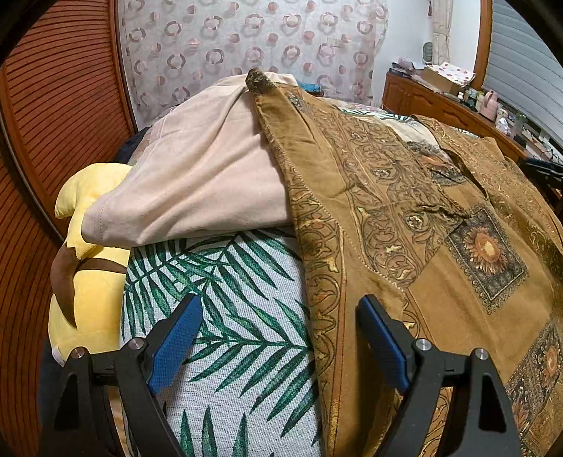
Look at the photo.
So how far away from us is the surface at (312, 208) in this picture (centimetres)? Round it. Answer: 14 centimetres.
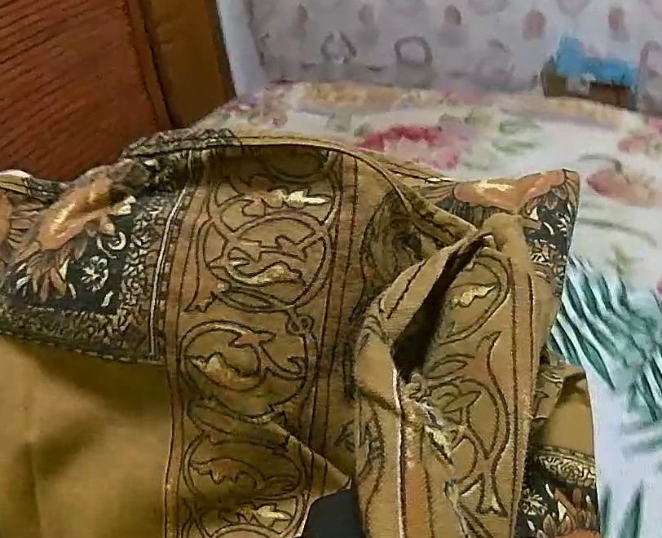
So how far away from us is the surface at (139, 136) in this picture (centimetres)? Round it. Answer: 127 centimetres.
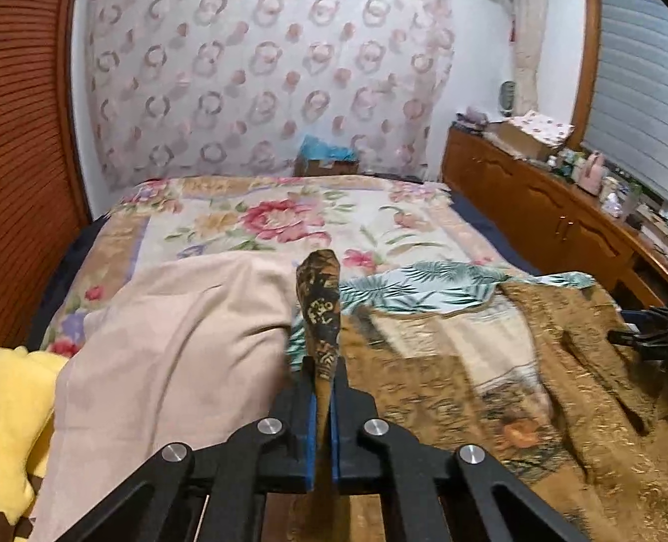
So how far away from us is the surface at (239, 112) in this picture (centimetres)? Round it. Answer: 156 centimetres.
